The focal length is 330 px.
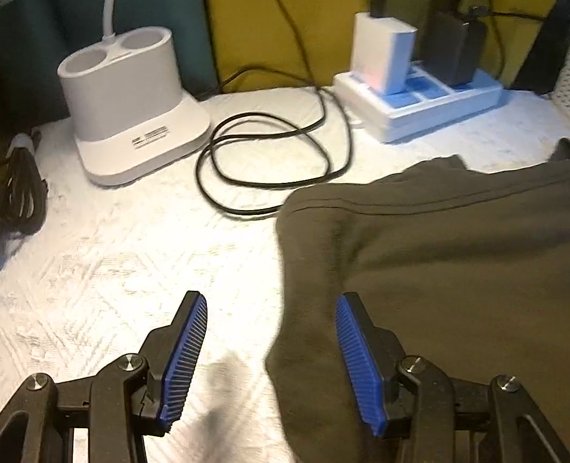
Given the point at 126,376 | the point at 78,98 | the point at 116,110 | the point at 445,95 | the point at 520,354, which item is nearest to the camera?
the point at 126,376

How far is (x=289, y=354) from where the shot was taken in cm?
12.2

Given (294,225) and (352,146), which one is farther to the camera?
(352,146)

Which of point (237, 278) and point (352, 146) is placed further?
point (352, 146)

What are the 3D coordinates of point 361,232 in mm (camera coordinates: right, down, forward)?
(40, 1, 169)

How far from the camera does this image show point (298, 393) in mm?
115

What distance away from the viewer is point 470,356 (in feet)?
0.434

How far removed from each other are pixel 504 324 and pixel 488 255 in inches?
1.69

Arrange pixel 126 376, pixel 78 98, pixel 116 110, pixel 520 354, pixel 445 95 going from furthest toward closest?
1. pixel 445 95
2. pixel 116 110
3. pixel 78 98
4. pixel 520 354
5. pixel 126 376

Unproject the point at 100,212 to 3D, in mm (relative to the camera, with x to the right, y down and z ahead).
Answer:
(-118, -11, 188)

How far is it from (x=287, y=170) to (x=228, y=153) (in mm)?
45

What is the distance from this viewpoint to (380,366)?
8.0 centimetres

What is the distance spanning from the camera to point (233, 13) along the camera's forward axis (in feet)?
0.703

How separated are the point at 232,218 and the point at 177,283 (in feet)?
0.163

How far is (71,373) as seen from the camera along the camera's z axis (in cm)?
12.9

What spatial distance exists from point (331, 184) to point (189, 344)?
12.2 centimetres

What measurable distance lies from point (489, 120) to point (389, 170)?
6.11 inches

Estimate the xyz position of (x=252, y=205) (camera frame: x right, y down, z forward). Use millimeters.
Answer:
(-19, -15, 196)

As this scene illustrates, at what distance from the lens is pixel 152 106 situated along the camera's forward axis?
223 mm

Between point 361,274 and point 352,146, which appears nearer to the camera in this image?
point 361,274

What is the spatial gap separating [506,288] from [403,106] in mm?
150

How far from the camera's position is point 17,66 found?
17.5cm

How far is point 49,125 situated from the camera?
24.3cm
